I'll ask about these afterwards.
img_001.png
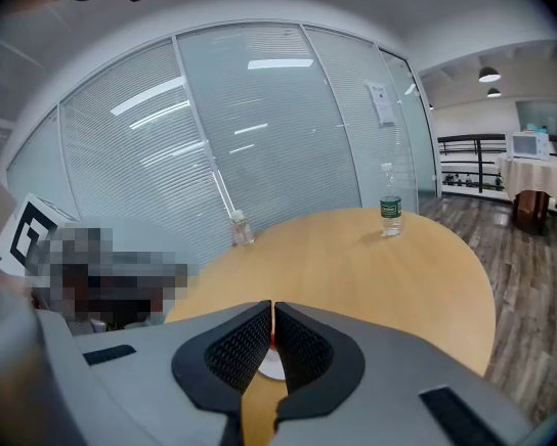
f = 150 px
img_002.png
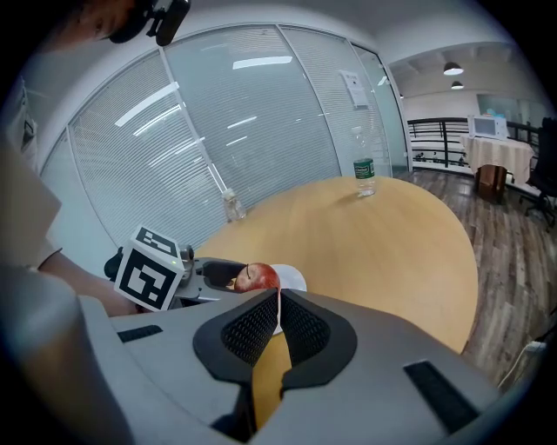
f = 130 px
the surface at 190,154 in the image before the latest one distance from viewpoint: 82cm
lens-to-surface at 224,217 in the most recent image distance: 95cm
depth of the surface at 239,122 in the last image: 78cm
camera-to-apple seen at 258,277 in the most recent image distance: 19cm
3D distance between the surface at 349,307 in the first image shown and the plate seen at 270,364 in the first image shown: 18cm
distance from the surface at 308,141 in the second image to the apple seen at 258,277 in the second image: 117cm
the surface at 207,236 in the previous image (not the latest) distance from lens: 95cm
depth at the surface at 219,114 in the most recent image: 71cm
